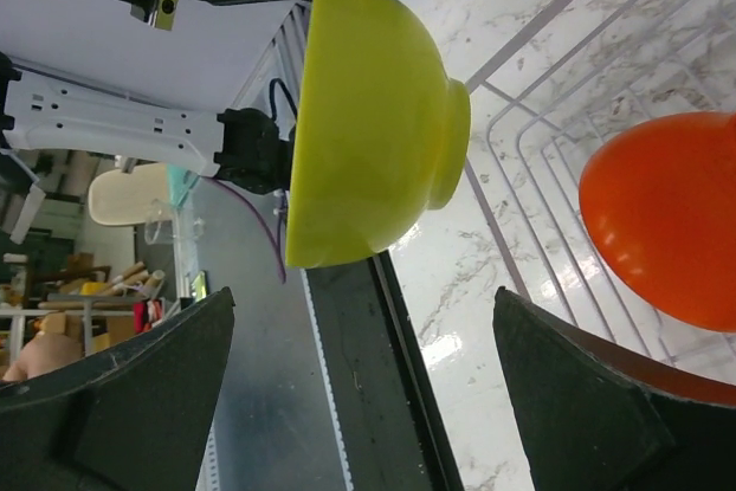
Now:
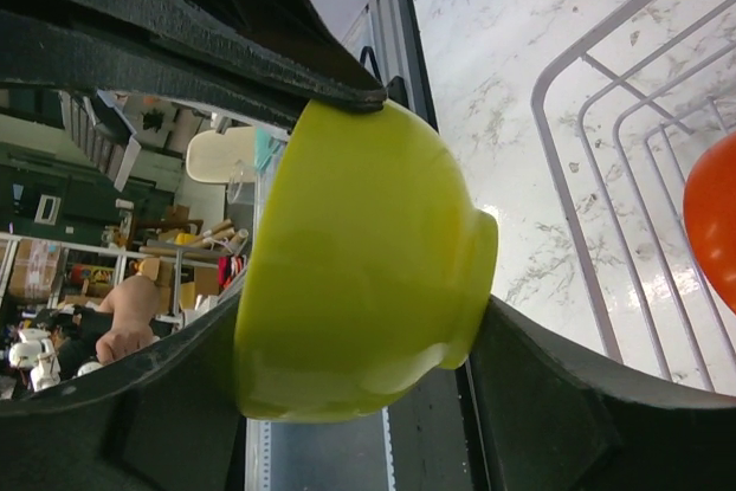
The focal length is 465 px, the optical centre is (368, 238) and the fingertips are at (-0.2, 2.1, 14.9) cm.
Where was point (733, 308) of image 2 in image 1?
[627, 283]
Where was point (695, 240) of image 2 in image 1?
[592, 230]
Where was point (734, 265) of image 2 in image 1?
[625, 246]
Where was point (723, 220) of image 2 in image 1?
[613, 209]
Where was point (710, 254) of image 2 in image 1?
[605, 240]
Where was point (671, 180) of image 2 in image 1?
[566, 183]
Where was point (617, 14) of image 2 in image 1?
[506, 49]
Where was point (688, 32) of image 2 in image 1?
[564, 60]
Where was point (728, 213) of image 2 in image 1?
[617, 203]
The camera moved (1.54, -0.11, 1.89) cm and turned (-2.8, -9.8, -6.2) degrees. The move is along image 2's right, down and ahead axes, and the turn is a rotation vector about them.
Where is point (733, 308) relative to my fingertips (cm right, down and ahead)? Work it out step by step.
In image 1: (627, 283)
Lens distortion: small, but the shift is too small to rely on once the turn is undone
Estimated depth ~ 16.7 cm
Right of the camera ~ 13.3 cm
Down from the camera ~ 2.5 cm
From the fingertips = (right, down, depth) - fingertips = (13.3, 2.5, 16.7) - (-0.2, 2.1, 14.9) = (13.5, 0.4, 1.8) cm
Would the fingertips close on that exact spot? no
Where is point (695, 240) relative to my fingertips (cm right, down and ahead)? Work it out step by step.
In image 1: (592, 230)
Lens distortion: small
With the camera's turn undone = (592, 230) rotated by (2.8, 9.8, 6.2) degrees = (701, 237)
Parallax in x = 701 - 695 = 6 px, too small to triangulate
Estimated depth ~ 17.8 cm
Right of the camera ~ 12.7 cm
Down from the camera ~ 0.1 cm
From the fingertips = (right, down, depth) - fingertips = (12.7, 0.1, 17.8) - (-0.2, 2.1, 14.9) = (12.9, -2.0, 2.9) cm
Would the fingertips close on that exact spot? no
